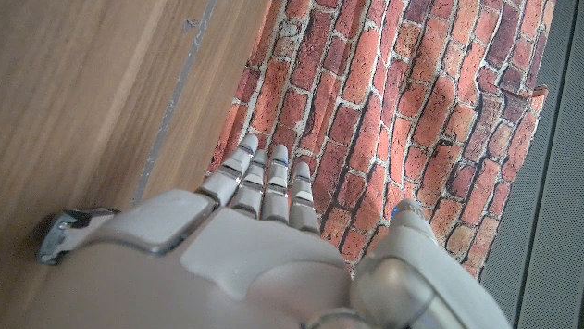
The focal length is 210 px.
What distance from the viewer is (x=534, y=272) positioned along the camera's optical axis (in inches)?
37.32

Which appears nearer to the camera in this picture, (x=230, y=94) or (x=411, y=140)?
(x=230, y=94)

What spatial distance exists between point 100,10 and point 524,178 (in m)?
1.680

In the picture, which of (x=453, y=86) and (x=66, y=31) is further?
(x=453, y=86)

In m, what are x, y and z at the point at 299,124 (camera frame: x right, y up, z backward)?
(0.020, 0.094, -0.534)

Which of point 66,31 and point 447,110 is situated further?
point 447,110

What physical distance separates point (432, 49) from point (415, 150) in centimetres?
26.1

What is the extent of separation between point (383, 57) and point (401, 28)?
114 mm

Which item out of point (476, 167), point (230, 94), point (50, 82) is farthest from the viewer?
point (476, 167)

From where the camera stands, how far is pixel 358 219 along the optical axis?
0.552 metres

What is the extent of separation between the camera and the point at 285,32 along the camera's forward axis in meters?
0.540

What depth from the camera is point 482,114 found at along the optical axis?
1.840 feet

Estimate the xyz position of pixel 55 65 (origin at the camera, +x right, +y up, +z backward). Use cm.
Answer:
(-13.2, 5.1, -11.9)

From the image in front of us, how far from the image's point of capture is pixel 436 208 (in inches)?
23.88

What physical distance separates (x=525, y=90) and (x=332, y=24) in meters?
0.604

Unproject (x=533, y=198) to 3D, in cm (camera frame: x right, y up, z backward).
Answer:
(124.5, -16.4, -103.3)

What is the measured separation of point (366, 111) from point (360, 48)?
0.482 ft

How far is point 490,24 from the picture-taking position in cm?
60.3

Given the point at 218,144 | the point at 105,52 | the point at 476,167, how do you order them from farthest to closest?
the point at 476,167 → the point at 218,144 → the point at 105,52

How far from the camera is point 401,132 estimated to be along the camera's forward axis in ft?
1.981

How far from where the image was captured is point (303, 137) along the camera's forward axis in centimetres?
53.4

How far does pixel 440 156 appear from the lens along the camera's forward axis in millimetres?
587

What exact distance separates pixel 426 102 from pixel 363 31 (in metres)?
0.255
